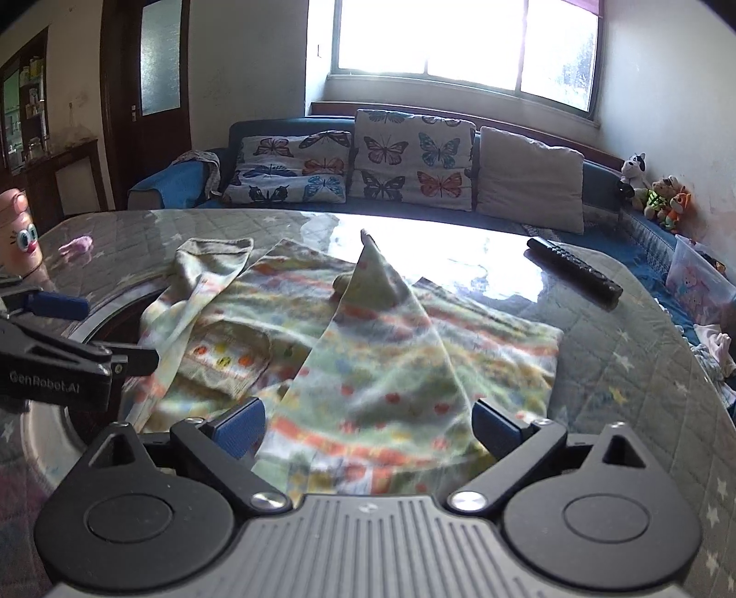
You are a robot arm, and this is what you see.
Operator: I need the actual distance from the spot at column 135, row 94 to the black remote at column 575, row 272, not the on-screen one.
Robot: 2.97 m
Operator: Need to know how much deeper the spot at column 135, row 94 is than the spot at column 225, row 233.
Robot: 1.29 m
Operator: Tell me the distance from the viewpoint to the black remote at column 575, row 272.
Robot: 0.41 m
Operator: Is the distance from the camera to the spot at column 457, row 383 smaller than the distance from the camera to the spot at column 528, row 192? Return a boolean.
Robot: true
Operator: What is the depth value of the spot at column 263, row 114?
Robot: 1.66 m
